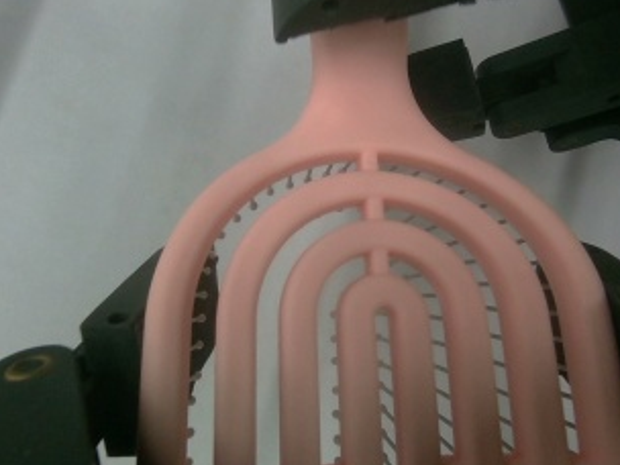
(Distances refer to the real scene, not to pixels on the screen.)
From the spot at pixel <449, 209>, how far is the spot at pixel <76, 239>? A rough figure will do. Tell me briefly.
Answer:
roughly 6 inches
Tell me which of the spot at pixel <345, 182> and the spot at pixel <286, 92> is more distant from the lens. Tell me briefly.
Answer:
the spot at pixel <286, 92>
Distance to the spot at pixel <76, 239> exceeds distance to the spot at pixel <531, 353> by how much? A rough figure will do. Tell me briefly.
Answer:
Close to 5 inches.
